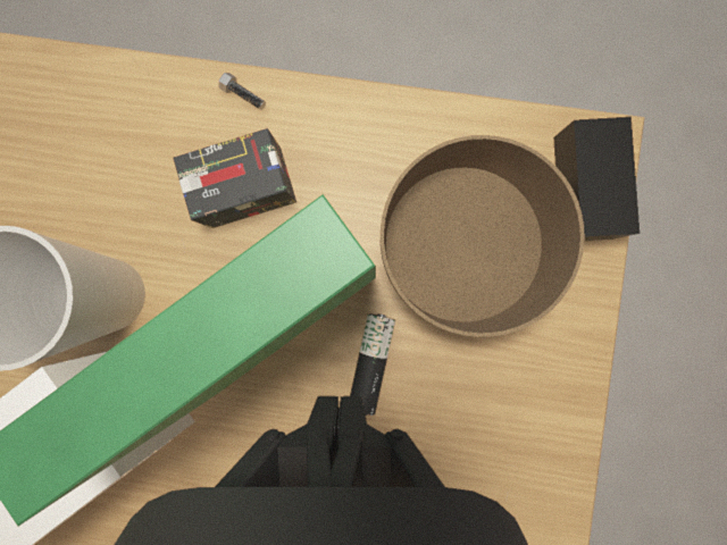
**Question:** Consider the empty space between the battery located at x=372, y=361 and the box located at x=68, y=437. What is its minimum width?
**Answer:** 0.018 m

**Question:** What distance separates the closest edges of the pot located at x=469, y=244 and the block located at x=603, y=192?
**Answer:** 0.012 m

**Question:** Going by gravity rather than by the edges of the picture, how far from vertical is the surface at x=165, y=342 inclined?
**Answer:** 90°

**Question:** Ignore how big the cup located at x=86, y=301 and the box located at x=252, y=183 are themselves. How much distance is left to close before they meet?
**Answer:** 0.061 m

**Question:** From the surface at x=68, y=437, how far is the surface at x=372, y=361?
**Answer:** 0.197 m

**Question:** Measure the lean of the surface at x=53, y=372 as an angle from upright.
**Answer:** 1°

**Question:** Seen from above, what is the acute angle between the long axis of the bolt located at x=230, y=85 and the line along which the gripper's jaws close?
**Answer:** 34°

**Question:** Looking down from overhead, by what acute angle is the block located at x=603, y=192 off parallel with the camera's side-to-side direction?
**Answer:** 87°

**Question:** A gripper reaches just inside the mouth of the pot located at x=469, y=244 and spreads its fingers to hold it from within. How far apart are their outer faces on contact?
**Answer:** 0.119 m

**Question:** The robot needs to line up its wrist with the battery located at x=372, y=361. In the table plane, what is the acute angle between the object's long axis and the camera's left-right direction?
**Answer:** 78°

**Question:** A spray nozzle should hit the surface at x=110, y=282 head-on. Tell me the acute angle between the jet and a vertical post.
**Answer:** 83°

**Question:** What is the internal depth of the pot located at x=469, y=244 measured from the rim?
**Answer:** 0.058 m

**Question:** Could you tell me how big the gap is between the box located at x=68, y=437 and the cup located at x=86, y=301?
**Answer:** 0.045 m

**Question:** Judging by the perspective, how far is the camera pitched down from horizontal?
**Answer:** 87°

